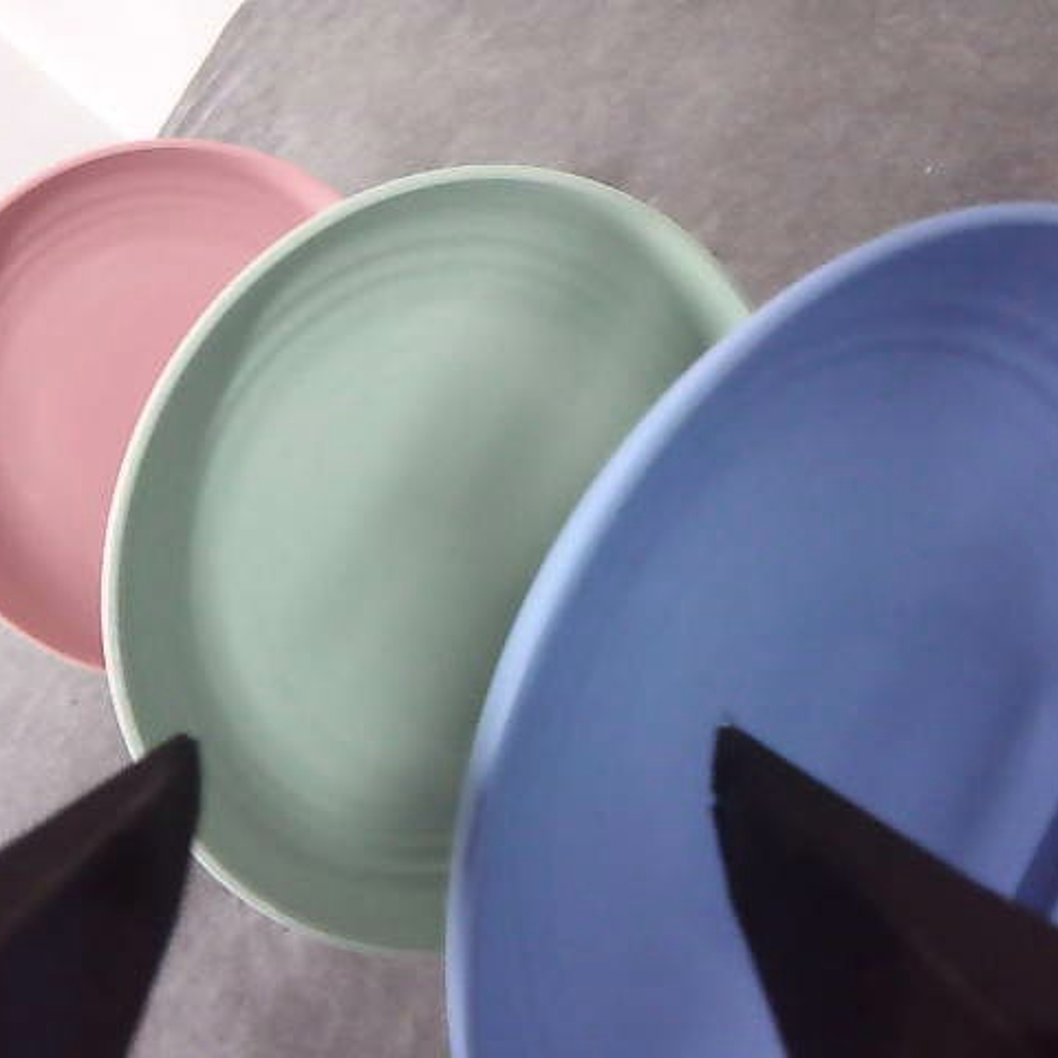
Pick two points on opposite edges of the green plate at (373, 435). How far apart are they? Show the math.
Real size ≈ 17.6 cm
Opposite edges: (202, 862), (537, 170)
Apparent size = √((537 - 202)² + (862 - 170)²) = 769 px
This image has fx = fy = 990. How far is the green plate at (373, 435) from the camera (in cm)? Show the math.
Distance = focal length × real size / apparent size = 990 × 17.6 / 769 = 22.7 cm
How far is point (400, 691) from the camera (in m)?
0.258
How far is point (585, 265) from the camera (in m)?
0.250
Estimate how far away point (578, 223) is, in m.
0.242
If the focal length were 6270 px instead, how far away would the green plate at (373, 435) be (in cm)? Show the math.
Distance = focal length × real size / apparent size = 6270 × 17.6 / 769 = 143.5 cm
